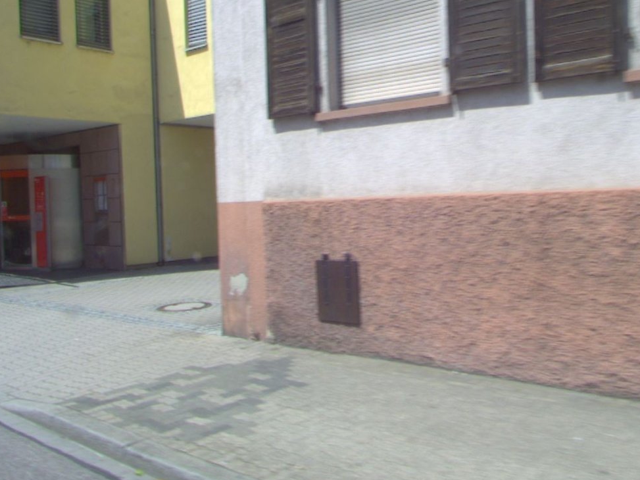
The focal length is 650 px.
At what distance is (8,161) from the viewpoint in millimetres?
15396

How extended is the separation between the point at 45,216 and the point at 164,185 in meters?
2.54

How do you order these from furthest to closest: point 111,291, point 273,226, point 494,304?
point 111,291, point 273,226, point 494,304

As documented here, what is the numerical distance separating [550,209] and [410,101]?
1679mm

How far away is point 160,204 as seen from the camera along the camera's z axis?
588 inches

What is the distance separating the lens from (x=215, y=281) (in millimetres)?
12102

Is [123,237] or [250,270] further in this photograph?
[123,237]

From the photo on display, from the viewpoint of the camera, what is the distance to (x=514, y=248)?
4820 mm

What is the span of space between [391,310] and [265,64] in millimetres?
2812

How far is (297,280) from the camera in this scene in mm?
6453

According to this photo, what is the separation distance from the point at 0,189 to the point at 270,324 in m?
14.1

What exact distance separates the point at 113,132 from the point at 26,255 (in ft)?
16.2

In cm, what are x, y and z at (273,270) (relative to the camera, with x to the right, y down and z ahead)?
(-46, 30, 668)

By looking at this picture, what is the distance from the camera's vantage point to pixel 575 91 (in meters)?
4.46

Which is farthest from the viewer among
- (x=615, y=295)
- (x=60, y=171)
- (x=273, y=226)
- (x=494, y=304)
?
(x=60, y=171)

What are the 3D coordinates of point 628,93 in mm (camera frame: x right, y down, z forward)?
(2129, -970, 4216)

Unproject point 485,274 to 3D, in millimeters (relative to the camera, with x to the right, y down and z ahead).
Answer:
(1310, 264, 4986)

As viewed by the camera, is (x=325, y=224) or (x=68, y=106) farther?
(x=68, y=106)

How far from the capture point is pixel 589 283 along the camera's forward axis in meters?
4.43

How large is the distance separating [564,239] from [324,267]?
2.36m

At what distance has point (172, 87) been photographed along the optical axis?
14558mm

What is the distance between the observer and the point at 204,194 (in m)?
15.7

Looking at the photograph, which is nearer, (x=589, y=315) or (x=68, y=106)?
(x=589, y=315)
